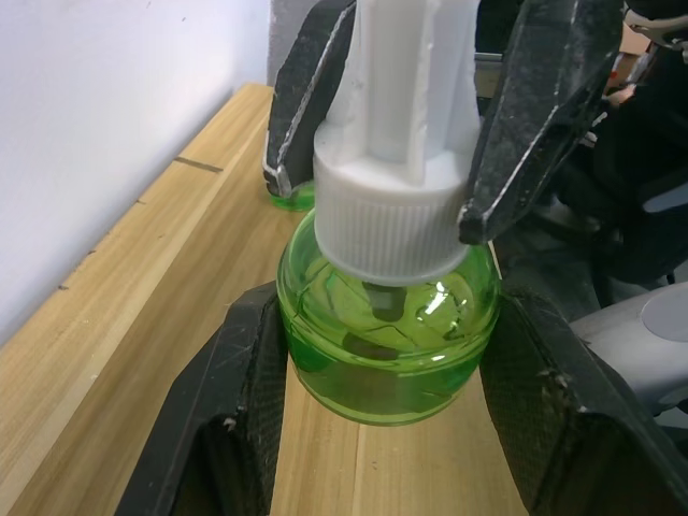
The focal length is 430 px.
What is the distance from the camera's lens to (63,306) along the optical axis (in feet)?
0.852

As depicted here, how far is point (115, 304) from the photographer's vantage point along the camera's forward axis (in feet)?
0.868

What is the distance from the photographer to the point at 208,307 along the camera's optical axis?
27.0 cm

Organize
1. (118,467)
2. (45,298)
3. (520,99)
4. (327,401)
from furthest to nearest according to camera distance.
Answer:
(45,298) > (118,467) > (327,401) > (520,99)

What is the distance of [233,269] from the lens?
0.300 m

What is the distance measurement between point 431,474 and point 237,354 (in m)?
0.178

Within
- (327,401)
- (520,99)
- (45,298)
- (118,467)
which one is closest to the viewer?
(520,99)

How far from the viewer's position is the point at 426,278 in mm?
63

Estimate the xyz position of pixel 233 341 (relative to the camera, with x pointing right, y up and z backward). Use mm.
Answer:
(-17, -14, -68)

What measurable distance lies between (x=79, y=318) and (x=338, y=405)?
0.764ft

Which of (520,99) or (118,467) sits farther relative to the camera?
(118,467)

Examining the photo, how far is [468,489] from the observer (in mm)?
202

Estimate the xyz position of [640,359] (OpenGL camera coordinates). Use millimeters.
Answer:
(231, -83, -325)

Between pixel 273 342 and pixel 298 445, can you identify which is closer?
pixel 273 342

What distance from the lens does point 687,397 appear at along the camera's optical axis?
0.314 meters

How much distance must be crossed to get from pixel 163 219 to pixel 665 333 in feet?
1.288

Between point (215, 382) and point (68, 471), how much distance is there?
18.5 cm

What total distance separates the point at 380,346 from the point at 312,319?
0.040 feet

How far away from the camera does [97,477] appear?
19.0 centimetres

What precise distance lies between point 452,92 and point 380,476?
0.197 m

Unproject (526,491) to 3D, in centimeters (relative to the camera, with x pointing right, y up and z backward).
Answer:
(3.0, -3.9, -6.8)

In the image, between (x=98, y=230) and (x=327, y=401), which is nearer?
(x=327, y=401)

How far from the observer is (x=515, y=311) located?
7.3 centimetres
